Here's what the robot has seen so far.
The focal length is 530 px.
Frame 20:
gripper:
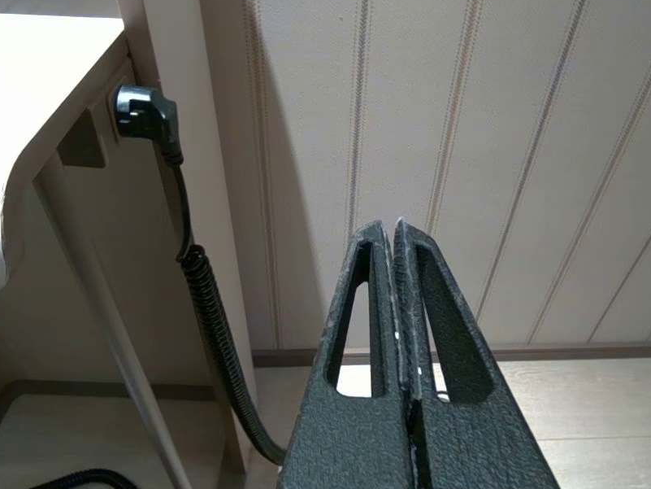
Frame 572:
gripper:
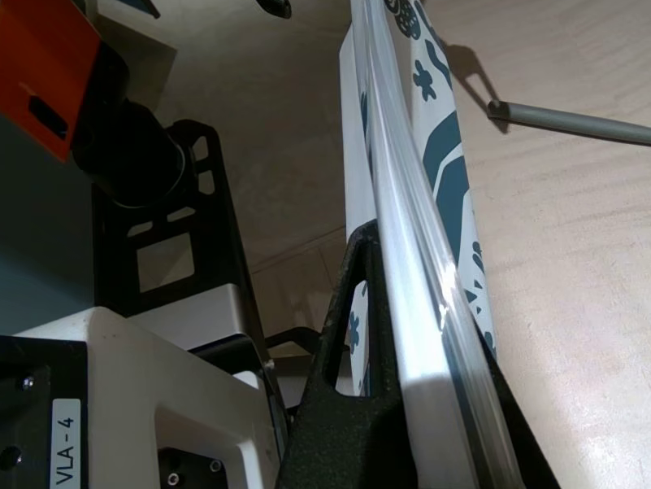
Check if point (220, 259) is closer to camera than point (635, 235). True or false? false
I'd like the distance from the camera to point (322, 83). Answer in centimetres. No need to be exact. 146 centimetres
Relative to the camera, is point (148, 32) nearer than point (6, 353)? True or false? false
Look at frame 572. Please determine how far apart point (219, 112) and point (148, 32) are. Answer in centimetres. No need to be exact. 55 centimetres
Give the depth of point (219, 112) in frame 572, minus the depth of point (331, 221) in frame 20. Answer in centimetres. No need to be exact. 76 centimetres
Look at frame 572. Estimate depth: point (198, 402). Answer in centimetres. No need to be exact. 32 centimetres
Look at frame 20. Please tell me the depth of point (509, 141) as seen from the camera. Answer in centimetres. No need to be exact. 70 centimetres
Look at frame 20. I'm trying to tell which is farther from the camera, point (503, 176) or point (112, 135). point (503, 176)
